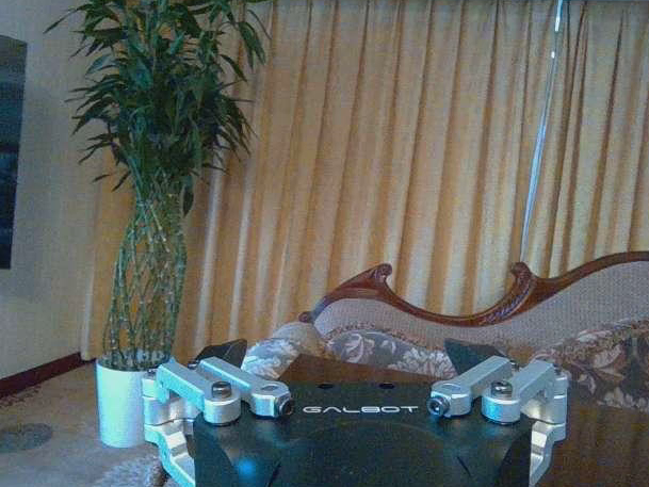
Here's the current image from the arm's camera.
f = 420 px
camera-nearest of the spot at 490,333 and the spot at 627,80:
the spot at 490,333
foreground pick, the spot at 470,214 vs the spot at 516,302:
the spot at 516,302
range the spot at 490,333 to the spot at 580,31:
1.69 m
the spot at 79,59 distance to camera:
2.33 m
